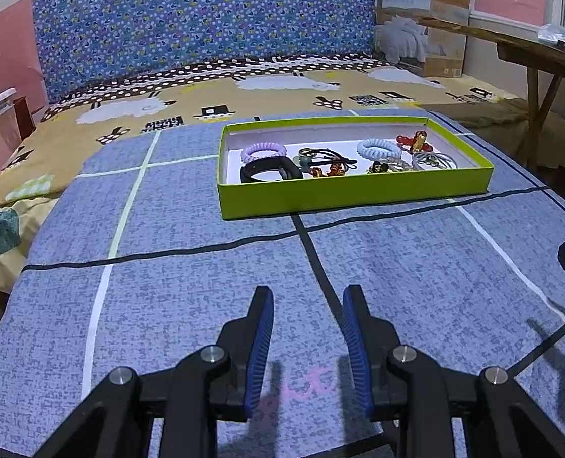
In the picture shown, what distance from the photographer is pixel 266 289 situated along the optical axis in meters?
0.12

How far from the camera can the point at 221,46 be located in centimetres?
122.2

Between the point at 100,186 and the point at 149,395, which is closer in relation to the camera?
the point at 149,395

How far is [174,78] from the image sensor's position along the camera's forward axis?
3.623 ft

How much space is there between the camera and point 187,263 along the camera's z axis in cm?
21.9

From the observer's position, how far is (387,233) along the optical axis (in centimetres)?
23.7

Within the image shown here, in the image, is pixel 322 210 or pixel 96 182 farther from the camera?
pixel 96 182

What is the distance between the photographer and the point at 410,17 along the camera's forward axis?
1.06 m

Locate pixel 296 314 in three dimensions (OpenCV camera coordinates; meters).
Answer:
(0.008, 0.052, 0.182)

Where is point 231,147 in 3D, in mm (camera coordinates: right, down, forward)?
(-63, -99, 369)

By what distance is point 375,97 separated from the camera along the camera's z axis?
32.19 inches

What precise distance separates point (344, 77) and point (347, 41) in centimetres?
49.9

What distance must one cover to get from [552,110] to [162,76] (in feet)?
5.40

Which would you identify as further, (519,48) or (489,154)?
(519,48)

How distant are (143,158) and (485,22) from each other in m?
1.56

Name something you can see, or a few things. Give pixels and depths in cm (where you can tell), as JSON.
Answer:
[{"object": "purple coil band", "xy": [263, 151]}, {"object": "light-blue coil band", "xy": [378, 148]}, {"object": "blue patterned headboard", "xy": [221, 15], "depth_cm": 112.9}, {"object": "lime-green tray", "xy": [351, 191], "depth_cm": 25.7}]

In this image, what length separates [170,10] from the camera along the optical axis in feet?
3.42

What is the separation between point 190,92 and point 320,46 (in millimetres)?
792
